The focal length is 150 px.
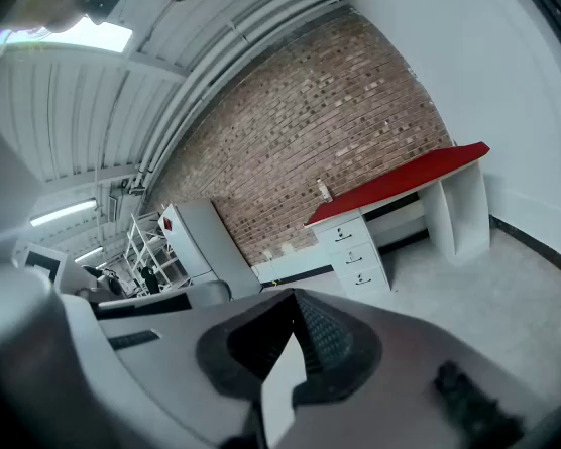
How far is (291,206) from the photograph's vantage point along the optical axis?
162.1 cm

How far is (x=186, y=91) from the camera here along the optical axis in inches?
48.31

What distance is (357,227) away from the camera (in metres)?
0.875

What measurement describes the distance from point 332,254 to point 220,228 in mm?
1542

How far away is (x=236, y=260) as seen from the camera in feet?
6.622

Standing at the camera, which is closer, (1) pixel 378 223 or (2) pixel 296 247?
(1) pixel 378 223

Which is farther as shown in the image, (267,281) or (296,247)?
(267,281)

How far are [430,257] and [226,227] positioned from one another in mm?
2331

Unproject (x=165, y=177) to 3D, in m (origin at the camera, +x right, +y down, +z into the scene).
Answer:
(-2.098, -0.827, 2.375)

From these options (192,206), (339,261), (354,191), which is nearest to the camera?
(339,261)

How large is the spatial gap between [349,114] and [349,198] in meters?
0.795

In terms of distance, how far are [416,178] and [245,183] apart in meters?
1.624

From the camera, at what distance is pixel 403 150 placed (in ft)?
3.287

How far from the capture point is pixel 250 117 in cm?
143.7

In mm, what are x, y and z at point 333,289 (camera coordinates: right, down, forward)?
(507, 637, 1379)

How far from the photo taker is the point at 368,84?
2.950ft

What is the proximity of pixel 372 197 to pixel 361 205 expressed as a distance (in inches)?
3.98

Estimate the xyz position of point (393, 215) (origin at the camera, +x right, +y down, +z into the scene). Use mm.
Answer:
(957, -68, 1101)

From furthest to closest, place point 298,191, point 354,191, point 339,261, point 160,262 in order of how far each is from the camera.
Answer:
point 160,262 > point 298,191 > point 354,191 > point 339,261

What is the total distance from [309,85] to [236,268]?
2.252 m

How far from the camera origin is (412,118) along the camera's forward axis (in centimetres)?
86.2

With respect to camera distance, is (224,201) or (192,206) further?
(224,201)

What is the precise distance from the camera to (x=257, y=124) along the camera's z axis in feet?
4.714
